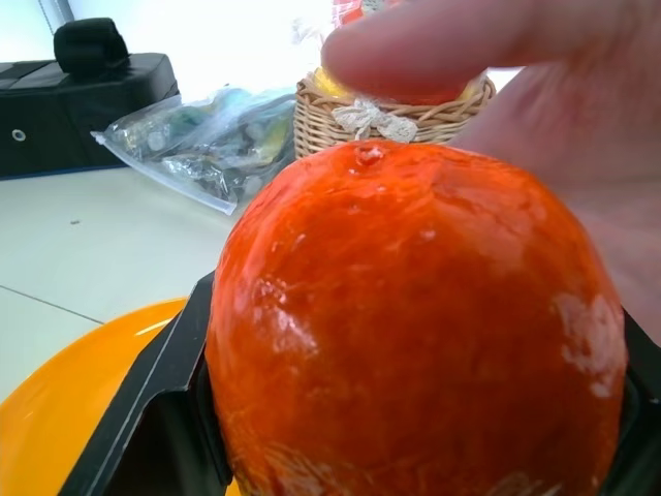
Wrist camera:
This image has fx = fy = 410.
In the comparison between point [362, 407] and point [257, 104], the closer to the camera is point [362, 407].
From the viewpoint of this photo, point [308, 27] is 34.0 cm away.
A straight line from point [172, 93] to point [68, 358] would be 42.8 cm long.
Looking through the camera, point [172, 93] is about 56.5 cm away.
